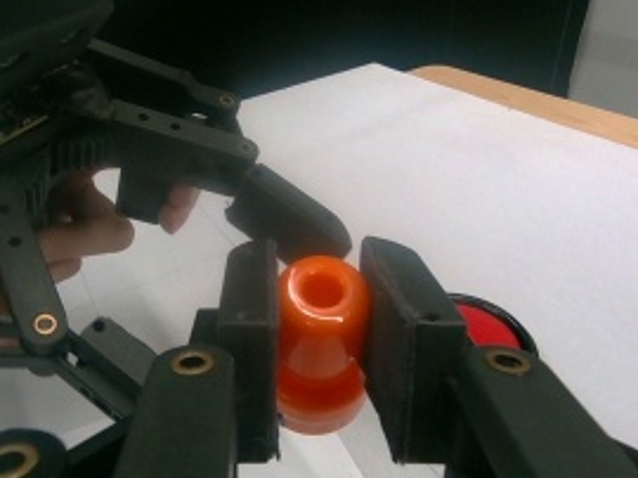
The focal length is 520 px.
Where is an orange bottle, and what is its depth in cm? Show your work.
Pixel: (324, 294)
Edge pixels: (321, 432), (325, 257)
Size in pixels = √((325 - 321)² + (432 - 257)²) = 175 px
True size ≈ 3.4 cm
Distance from the camera = focal length × true size / size in pixels = 520 × 3.4 / 175 = 10.1 cm
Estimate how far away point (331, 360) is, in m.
0.093
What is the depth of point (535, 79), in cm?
143.2
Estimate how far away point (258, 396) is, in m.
0.075
